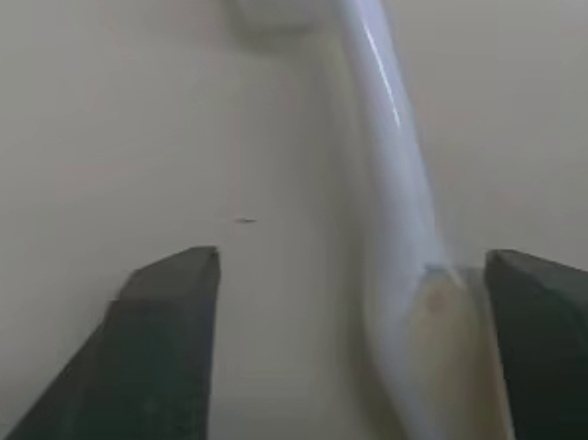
Operator: which is deeper the handle at pixel column 372, row 118 or the spot at column 166, row 366
Format: JSON
Robot: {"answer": "handle at pixel column 372, row 118"}
Operator: What depth would a depth sensor at the camera report for the spot at column 343, row 297 in centimetres? Roughly is fine. Format: JSON
Robot: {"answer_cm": 10}
Operator: Is the spot at column 510, row 385 in excess of 20 cm from the lens? Format: JSON
Robot: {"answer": false}
Operator: what depth is the spot at column 410, row 385 at
Report lengths in centimetres. Roughly is fine. Format: JSON
Robot: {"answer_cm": 10}
Operator: What distance is there between the spot at column 372, row 187 and the spot at column 510, row 385 in centimetres? Roughly is fine. Format: JSON
Robot: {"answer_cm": 3}
